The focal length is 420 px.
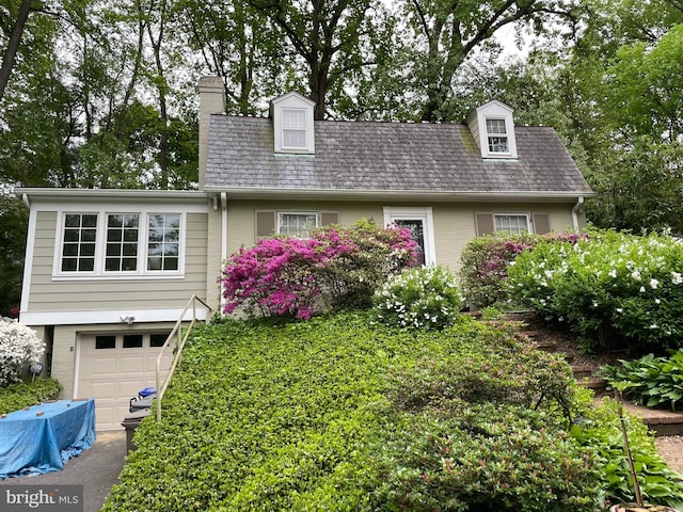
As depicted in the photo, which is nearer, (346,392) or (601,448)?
(601,448)

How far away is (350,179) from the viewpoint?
9.93m

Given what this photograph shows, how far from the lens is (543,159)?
439 inches

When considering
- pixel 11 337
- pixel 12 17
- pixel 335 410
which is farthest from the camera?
pixel 12 17

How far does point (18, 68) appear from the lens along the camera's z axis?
603 inches

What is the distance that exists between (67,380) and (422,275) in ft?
24.7

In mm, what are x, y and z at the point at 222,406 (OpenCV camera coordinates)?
(-1310, 1662, 4637)

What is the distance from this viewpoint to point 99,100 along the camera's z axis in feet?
57.6

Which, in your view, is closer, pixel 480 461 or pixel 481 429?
pixel 480 461

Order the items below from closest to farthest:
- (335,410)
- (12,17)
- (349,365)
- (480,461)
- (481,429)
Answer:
(480,461), (481,429), (335,410), (349,365), (12,17)

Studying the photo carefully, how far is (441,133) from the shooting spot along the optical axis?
11695 mm

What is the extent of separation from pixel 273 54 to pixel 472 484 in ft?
66.3

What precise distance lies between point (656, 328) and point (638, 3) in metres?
20.9

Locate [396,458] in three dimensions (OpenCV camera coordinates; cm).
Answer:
(35, 129, 268)

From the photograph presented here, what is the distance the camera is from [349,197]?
9.75m

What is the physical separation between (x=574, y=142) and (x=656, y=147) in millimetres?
3269

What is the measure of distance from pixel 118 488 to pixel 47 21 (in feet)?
60.2

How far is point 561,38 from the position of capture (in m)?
17.4

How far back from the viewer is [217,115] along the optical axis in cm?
1080

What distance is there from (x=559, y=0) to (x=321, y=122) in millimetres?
12375

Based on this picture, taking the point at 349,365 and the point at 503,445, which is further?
the point at 349,365

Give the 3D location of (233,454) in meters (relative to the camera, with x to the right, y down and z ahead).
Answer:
(-0.97, 1.79, 3.79)

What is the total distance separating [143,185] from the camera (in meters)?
16.6
